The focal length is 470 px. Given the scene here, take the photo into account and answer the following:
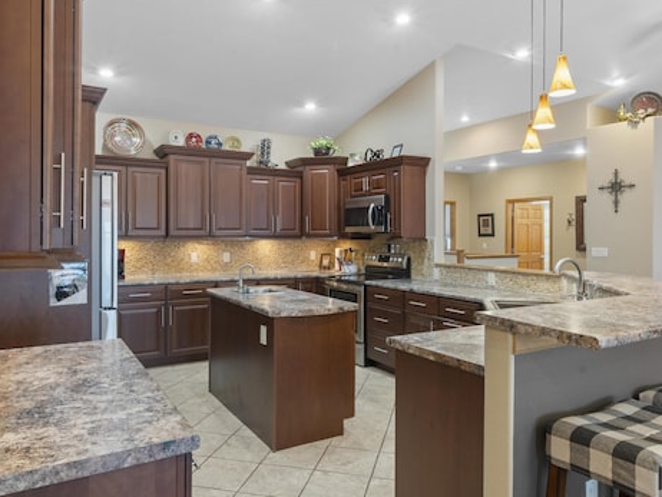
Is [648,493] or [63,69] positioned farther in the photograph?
[648,493]

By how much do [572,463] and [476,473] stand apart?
358 mm

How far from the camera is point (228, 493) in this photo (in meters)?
2.51

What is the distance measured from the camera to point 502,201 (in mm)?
9331

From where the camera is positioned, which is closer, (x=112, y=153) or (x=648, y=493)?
(x=648, y=493)

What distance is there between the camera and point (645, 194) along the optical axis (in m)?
5.52

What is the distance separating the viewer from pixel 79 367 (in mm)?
1665

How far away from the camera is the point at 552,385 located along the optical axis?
1647 mm

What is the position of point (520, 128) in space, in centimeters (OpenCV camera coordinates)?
(276, -176, 676)

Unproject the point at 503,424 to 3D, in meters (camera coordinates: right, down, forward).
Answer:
(0.55, 0.56, 1.52)

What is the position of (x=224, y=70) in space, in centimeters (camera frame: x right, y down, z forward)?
(-109, -182, 472)

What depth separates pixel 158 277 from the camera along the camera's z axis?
523cm

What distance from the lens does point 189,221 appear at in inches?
205

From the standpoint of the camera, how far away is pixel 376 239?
601 centimetres

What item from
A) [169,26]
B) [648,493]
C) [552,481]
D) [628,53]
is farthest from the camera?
[628,53]

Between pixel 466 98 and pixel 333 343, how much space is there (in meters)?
4.41

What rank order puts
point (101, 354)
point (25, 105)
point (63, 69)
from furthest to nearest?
point (101, 354) → point (63, 69) → point (25, 105)

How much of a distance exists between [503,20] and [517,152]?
3.14m

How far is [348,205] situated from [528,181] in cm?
475

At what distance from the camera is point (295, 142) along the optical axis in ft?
21.0

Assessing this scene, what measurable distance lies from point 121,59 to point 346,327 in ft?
10.9

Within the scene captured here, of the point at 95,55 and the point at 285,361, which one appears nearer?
the point at 285,361

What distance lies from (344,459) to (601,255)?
4747mm
